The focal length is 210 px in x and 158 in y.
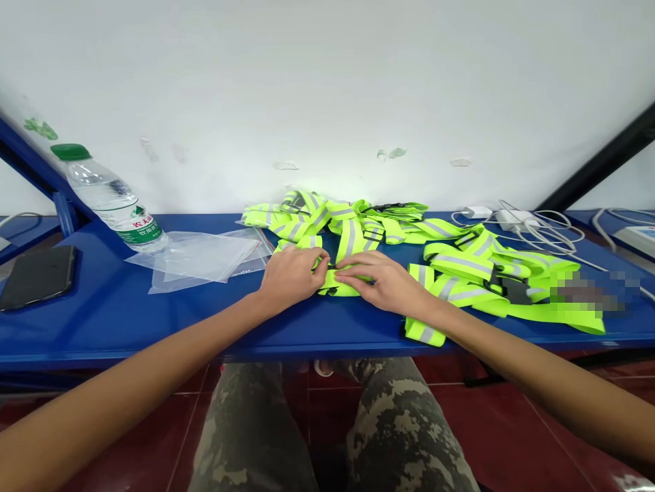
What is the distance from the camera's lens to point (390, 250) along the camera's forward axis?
446mm

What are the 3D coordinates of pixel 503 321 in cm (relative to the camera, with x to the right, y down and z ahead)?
(24.3, 13.9, 32.2)

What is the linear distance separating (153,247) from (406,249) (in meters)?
0.483

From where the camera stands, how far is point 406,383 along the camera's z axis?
1.439ft

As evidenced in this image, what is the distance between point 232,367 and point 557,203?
93.6 cm

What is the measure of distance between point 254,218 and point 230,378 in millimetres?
440

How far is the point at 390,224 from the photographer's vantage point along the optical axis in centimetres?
47.6

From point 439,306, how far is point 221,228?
50.1 centimetres

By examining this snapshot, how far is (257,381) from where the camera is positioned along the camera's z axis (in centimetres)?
42.0

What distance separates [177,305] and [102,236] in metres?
0.312

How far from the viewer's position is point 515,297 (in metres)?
0.328

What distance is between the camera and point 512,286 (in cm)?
33.2

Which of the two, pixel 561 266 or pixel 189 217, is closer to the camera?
pixel 561 266

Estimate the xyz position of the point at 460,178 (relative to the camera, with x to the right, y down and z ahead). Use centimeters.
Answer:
(31.6, -21.6, 54.8)

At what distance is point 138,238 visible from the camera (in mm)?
342

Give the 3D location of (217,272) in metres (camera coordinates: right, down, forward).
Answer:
(-0.171, 0.054, 0.319)

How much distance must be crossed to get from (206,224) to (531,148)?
801 mm

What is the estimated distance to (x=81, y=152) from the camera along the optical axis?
24.7 cm

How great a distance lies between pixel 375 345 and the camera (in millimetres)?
284
